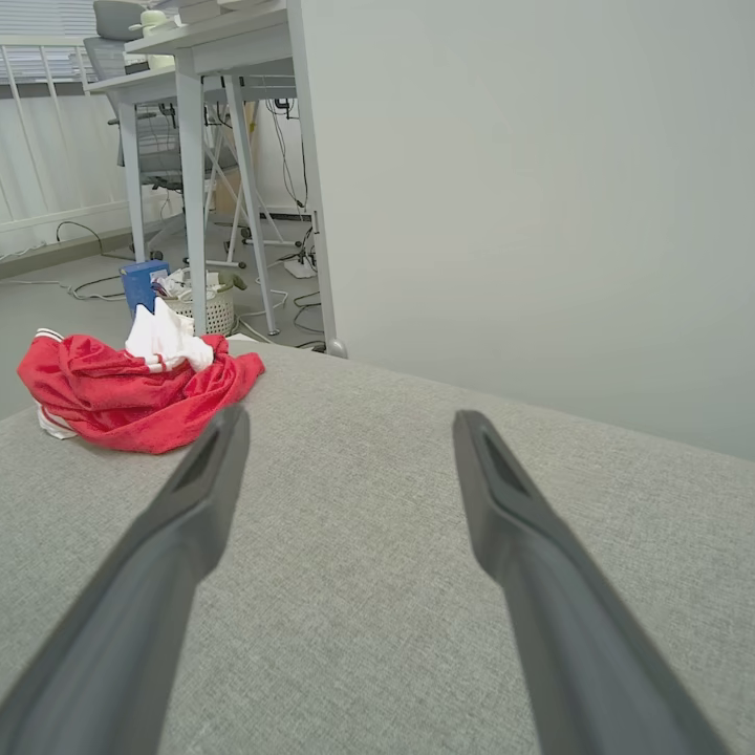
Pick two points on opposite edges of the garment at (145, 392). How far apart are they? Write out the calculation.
Physical span: about 17.0 cm
Edges: (29, 390), (244, 395)
Apparent span = sqrt((244 - 29)^2 + (395 - 390)^2) = 215 px
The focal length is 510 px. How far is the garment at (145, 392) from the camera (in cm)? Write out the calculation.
Distance from the camera = focal length * physical span / apparent span = 510 * 17.0 / 215 = 40.3 cm
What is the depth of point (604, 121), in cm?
47.7
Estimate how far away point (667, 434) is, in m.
0.545
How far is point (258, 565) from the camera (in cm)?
27.3
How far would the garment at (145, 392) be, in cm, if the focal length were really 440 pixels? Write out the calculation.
Distance from the camera = focal length * physical span / apparent span = 440 * 17.0 / 215 = 34.8 cm
